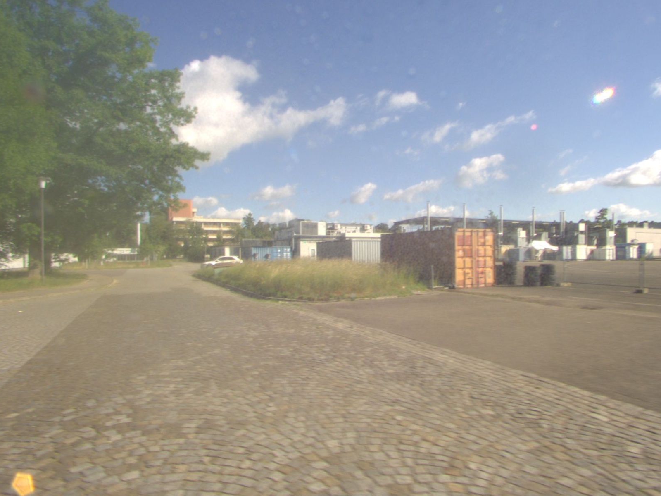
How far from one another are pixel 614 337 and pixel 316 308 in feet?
24.9

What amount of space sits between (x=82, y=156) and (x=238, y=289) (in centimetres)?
1270

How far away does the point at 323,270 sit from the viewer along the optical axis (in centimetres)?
1648

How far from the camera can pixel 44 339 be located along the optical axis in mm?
7541

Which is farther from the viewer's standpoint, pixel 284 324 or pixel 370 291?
pixel 370 291

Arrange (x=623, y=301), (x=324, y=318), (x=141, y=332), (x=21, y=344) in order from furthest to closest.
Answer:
(x=623, y=301)
(x=324, y=318)
(x=141, y=332)
(x=21, y=344)

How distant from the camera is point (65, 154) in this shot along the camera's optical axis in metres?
22.9

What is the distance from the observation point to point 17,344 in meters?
7.08

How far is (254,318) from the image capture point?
34.2 ft

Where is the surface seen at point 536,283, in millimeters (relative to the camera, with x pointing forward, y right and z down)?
(17857, 9218, 1517)

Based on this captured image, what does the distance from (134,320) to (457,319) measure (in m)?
7.75

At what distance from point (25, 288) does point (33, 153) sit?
244 inches

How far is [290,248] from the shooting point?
1935 inches

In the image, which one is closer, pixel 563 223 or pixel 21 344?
pixel 21 344

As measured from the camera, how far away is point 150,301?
14.2 metres

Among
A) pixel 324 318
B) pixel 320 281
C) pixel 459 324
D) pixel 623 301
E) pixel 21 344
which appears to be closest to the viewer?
pixel 21 344

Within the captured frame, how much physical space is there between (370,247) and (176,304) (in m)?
16.1

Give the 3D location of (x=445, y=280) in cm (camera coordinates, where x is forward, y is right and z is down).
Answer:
(1813, 520, 143)

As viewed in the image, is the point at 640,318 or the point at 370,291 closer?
the point at 640,318

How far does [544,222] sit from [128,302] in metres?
74.5

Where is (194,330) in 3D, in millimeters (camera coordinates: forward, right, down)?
(8500, -2837, 1664)

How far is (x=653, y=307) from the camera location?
36.8ft

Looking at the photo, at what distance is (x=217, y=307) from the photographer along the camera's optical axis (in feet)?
41.9
